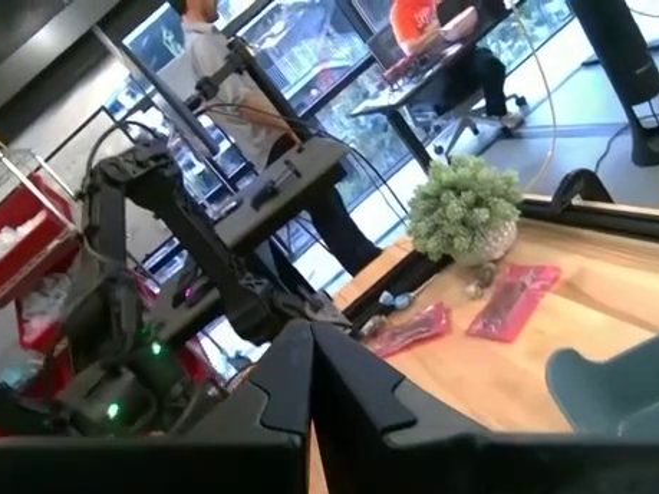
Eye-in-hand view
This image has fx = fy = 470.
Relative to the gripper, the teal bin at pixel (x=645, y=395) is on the right.
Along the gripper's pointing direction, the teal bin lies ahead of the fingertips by 7.4 in.
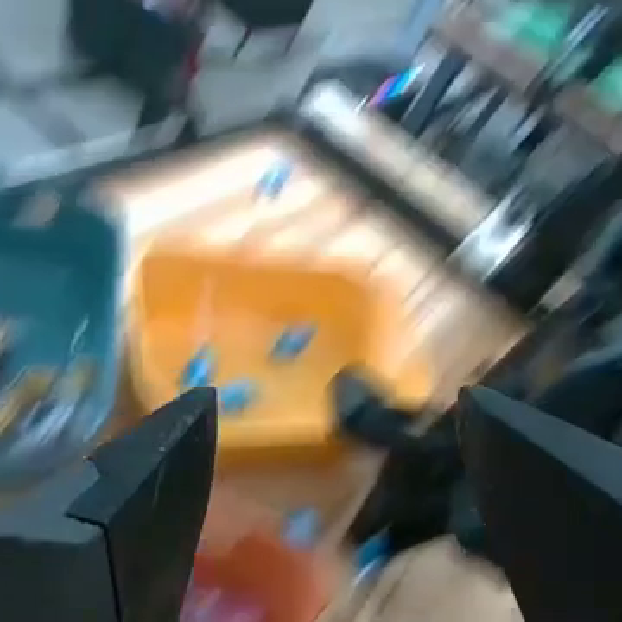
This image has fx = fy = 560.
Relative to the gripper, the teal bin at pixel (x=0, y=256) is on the left.
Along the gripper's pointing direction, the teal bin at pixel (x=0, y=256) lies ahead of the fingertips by 12.4 in.
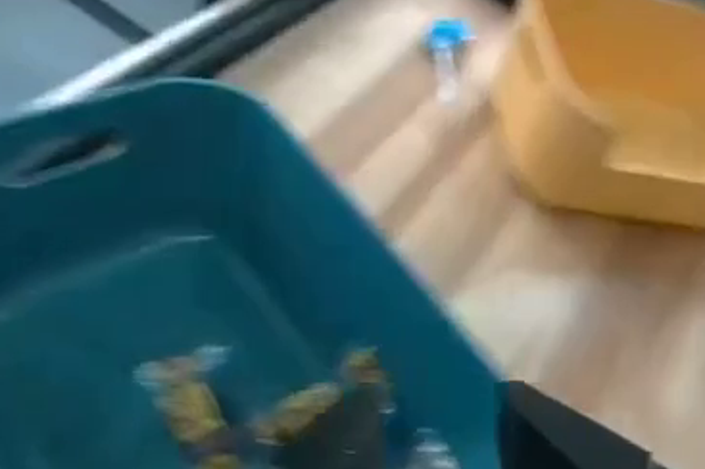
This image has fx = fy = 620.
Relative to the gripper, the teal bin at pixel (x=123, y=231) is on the left.
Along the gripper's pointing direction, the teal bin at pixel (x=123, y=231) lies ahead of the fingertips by 6.6 in.
